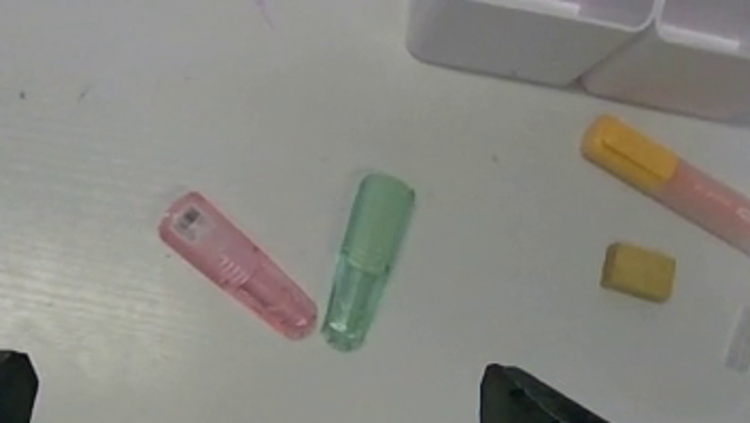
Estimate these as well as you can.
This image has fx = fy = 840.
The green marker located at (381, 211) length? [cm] 8
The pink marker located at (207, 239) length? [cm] 9
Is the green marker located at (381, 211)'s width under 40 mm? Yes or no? Yes.
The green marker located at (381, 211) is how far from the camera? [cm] 40
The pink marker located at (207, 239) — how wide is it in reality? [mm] 24
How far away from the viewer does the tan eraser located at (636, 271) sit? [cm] 41
